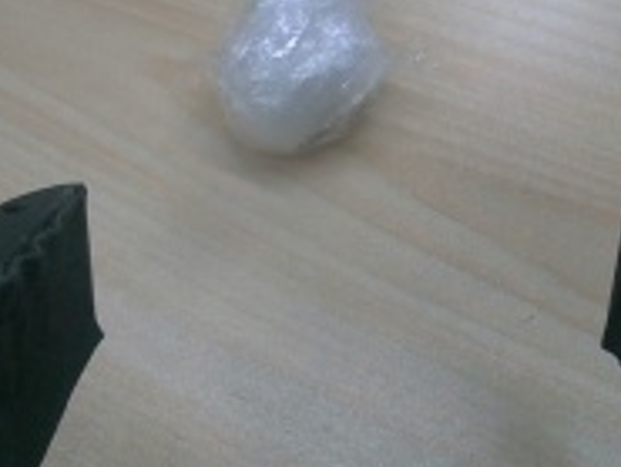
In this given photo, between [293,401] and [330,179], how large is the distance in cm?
4.6

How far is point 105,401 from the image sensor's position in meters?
0.128

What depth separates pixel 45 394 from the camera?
3.17 inches

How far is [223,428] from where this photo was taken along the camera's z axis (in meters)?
0.126

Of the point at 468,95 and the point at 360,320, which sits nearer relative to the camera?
the point at 360,320

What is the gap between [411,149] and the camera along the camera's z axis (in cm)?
15.5

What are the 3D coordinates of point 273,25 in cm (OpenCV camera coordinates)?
(-0.7, -4.2, 14.5)

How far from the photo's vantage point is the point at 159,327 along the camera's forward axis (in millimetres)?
135

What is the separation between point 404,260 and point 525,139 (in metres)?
0.040

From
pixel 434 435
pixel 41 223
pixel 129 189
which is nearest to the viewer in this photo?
pixel 41 223

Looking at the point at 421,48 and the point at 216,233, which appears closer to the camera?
the point at 216,233

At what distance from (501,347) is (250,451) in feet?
0.156

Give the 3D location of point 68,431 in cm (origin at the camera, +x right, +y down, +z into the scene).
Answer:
(-4.1, 3.4, 12.6)

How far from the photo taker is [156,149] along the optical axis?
0.155 meters

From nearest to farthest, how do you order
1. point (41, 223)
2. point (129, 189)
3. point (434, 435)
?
point (41, 223)
point (434, 435)
point (129, 189)

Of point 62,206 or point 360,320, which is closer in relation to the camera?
point 62,206

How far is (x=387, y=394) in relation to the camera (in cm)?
12.9

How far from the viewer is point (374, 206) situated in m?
0.148

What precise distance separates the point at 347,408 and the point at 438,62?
0.273 feet

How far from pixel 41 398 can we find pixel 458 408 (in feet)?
0.242

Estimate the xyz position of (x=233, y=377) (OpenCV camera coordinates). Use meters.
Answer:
(-0.014, 0.025, 0.130)

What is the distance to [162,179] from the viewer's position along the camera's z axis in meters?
0.151
